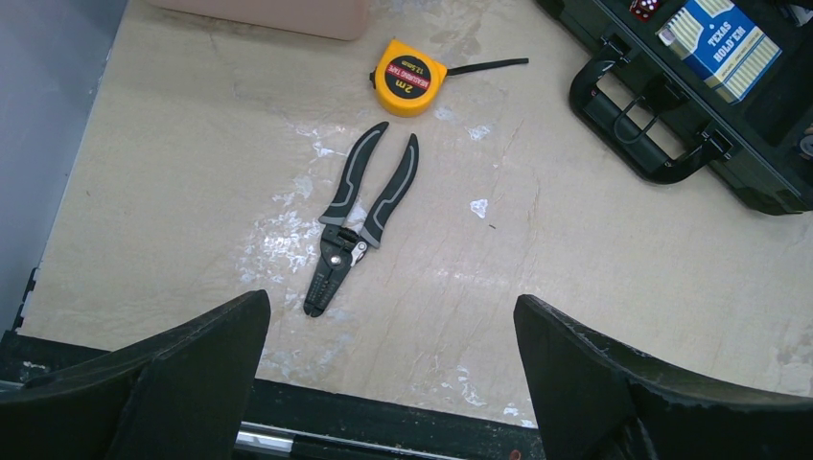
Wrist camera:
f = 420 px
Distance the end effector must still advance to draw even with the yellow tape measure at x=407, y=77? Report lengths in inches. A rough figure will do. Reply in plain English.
Projected onto the approach axis, the distance from the fingertips to the yellow tape measure at x=407, y=77 comes to 10 in.
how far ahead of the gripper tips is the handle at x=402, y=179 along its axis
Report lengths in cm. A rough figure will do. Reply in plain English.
Moving straight along its axis, the tool tip reaches the level of the handle at x=402, y=179 after 19 cm.
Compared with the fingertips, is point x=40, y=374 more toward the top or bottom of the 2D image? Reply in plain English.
Point x=40, y=374 is nearer the bottom of the 2D image than the fingertips.
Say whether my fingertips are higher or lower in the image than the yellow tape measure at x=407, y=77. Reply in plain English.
The fingertips are lower in the image.
